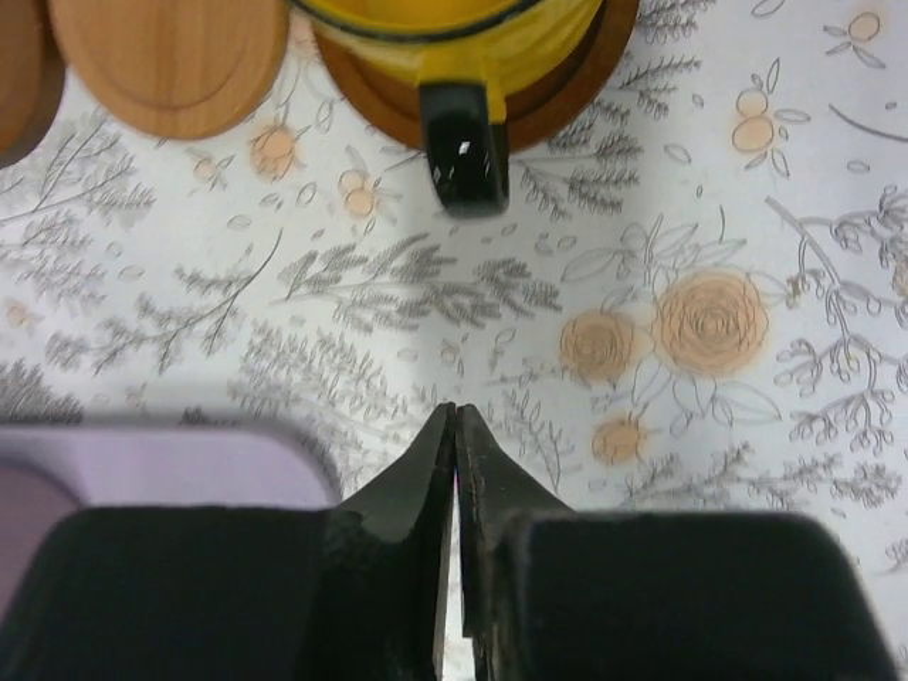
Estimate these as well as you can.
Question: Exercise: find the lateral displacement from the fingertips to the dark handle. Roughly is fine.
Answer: Right 2 mm

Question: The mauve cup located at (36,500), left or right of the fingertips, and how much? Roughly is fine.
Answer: Left 195 mm

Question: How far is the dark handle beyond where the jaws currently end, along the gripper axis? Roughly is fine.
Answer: 25 mm

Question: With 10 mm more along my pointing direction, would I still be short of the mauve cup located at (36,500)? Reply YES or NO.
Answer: YES

